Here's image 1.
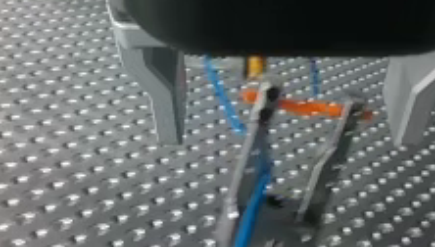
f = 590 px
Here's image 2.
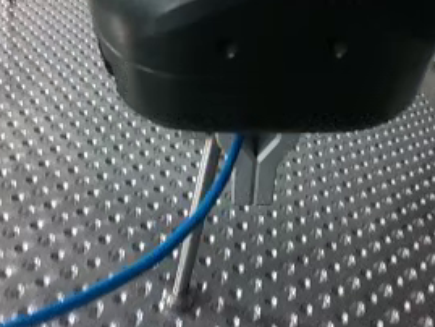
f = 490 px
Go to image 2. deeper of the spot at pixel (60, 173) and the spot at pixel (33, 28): The spot at pixel (33, 28).
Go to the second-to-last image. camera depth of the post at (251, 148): 17.5 centimeters.
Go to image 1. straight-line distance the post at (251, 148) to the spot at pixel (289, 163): 25.4 centimeters.
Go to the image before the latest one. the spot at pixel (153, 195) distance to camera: 36.7 centimeters.
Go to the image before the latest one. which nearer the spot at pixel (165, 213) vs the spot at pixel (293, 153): The spot at pixel (165, 213).
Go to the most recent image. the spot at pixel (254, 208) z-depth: 33.9 centimeters.
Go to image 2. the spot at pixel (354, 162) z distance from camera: 42.1 centimeters.
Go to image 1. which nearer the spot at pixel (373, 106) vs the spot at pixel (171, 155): The spot at pixel (171, 155).
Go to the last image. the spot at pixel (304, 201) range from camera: 35.8 centimeters.
